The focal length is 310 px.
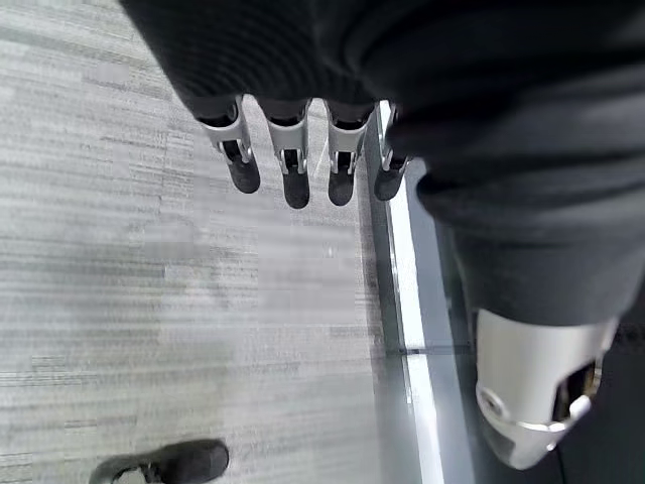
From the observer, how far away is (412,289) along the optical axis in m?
0.602

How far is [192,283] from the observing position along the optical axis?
1.746ft

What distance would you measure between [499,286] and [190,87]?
8.9 centimetres

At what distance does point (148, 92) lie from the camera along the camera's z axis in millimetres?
584

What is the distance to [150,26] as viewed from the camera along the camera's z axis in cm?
6.5

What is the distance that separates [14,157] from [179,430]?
49.4 centimetres

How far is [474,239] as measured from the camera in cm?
6.3

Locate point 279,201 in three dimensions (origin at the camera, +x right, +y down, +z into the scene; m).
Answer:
(-0.098, -0.116, 0.617)

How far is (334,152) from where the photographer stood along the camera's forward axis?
16.0 centimetres

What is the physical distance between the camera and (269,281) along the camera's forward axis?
0.576 metres

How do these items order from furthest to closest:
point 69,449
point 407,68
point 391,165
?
point 69,449 > point 391,165 > point 407,68

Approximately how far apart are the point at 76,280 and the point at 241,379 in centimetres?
29.4

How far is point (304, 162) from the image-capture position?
177 mm

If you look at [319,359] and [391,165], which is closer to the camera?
[391,165]

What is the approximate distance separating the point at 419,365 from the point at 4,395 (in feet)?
2.030

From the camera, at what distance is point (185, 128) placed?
591 millimetres

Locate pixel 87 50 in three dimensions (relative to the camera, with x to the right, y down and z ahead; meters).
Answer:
(-0.435, -0.376, 0.564)

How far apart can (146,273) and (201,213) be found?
0.135 meters

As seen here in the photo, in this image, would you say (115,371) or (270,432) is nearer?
(115,371)

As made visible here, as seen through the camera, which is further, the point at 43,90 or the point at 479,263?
the point at 43,90

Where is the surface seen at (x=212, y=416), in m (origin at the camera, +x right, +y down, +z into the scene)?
(-0.185, 0.248, 0.500)

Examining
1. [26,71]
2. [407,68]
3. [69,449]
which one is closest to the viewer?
[407,68]
